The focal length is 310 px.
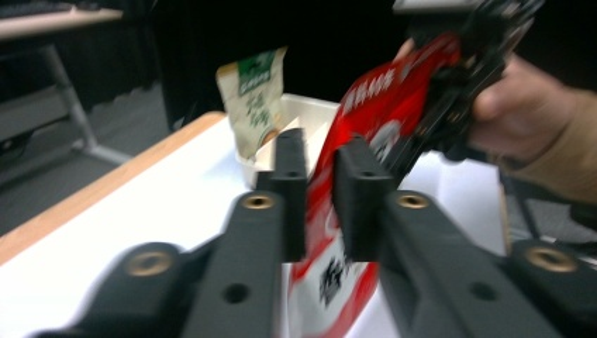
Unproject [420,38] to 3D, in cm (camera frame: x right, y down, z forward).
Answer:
(9.1, -9.6, 22.4)

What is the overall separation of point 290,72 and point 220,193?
80.4 cm

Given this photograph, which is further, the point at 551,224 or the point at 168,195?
the point at 551,224

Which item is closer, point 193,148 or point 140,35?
point 193,148

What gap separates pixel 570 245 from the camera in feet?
4.004

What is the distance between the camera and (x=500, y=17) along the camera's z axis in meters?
0.195

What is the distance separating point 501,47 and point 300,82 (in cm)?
95.6

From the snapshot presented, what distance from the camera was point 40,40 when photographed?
979mm

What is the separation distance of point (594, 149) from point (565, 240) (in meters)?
1.363

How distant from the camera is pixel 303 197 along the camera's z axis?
8.7 centimetres

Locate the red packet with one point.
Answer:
(383, 106)

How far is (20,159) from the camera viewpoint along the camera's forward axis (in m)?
1.650

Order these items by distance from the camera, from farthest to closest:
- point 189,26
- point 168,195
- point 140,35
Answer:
1. point 140,35
2. point 189,26
3. point 168,195

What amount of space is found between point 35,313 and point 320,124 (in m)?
0.406

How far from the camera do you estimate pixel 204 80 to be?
4.740ft

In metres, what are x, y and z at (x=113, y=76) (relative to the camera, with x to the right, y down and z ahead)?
(-1.324, -0.660, 2.183)

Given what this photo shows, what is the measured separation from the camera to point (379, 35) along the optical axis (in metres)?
0.905

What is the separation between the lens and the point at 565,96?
23.7 cm
